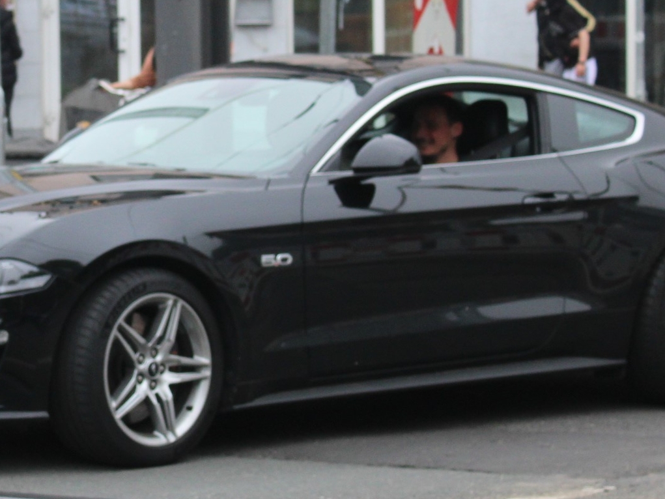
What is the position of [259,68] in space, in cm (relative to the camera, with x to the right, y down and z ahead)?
(-30, -74, 896)

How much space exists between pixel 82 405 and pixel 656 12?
18352 millimetres

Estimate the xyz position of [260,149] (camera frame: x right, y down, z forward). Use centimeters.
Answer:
(-27, -38, 825)

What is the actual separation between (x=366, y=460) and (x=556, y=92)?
1991mm

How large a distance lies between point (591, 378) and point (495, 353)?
146cm

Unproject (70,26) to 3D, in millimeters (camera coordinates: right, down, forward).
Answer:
(-2920, -2489, 24289)

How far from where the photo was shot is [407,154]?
26.3 feet

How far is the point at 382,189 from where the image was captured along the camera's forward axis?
8210 mm

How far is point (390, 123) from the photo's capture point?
8.48 metres

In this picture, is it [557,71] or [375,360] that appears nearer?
[375,360]

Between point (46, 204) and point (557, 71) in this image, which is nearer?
point (46, 204)

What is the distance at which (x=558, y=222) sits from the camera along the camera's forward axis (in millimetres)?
8636

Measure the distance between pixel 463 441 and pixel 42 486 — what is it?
1.79 metres

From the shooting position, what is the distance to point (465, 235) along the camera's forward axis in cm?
835

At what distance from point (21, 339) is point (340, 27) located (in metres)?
17.7

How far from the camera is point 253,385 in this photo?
25.7 feet

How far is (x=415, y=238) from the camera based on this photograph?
8212 millimetres

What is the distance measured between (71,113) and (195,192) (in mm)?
13202

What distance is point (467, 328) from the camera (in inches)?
330

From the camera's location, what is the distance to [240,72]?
894 cm
